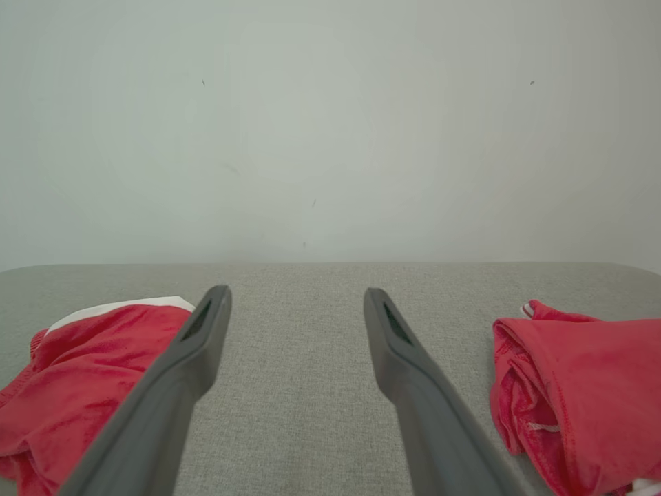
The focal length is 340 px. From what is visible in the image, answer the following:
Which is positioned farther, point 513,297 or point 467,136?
point 467,136

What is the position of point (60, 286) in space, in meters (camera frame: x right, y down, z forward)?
(-0.386, 0.055, 0.445)

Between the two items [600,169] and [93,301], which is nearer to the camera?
[93,301]

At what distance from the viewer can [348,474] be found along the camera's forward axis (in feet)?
0.703

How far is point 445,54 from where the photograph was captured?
1.815 ft

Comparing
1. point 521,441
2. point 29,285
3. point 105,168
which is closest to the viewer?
point 521,441

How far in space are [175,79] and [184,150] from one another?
0.130m

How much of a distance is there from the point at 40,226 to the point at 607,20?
1198 millimetres

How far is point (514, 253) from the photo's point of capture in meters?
0.715

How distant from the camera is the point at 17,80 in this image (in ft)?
1.981

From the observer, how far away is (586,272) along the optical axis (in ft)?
1.448

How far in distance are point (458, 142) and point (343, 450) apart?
0.550 m

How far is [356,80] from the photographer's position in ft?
1.898

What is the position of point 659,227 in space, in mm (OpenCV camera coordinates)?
(621, -39, 667)

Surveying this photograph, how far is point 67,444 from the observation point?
0.654 feet

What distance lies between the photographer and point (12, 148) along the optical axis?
672mm

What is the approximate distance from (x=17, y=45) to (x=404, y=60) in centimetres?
72.8

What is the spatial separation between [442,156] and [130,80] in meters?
0.596

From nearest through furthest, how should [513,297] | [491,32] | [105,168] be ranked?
[513,297] → [491,32] → [105,168]

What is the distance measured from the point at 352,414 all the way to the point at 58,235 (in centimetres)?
87.9

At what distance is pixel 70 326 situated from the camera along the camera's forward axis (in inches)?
10.40

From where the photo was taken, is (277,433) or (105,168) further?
(105,168)

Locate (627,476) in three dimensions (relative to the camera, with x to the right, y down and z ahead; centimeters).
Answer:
(16.1, 12.3, 18.6)
